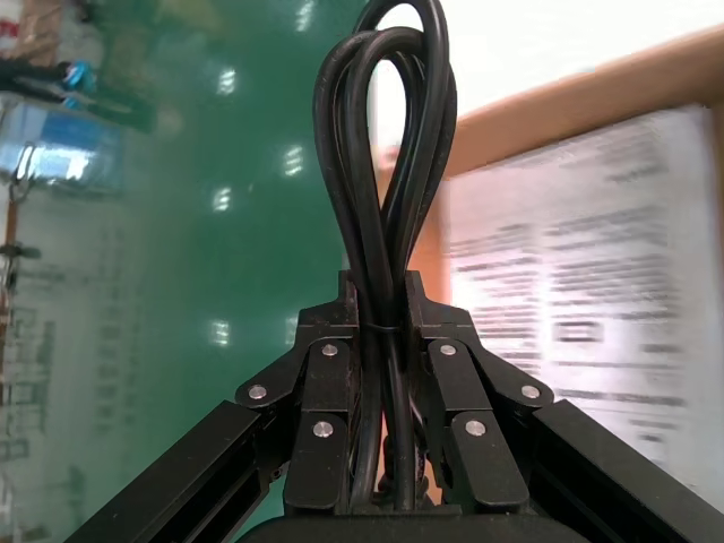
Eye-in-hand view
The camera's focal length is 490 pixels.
Operator: So how far away from us is pixel (491,498) in this picture? Answer in m.
Robot: 0.078 m
Operator: Tell me the distance from the viewpoint to pixel (700,423). Answer in m.
Robot: 0.216 m
Operator: Guess how far pixel (502,196) is from the lens. Answer in m.
Robot: 0.301 m
Operator: does the camera sit more than 0.1 m from pixel (710,417)
Return a boolean.
Robot: True
Operator: How far apart are pixel (700,423) and pixel (696,178) in real space, point to point? Answer in m.
Robot: 0.111 m
Operator: If you measured from the camera, would pixel (467,33) or pixel (519,281) be closer?
Robot: Pixel (519,281)
Operator: distance pixel (467,33) and pixel (502,196)
Answer in m.
Robot: 0.119 m
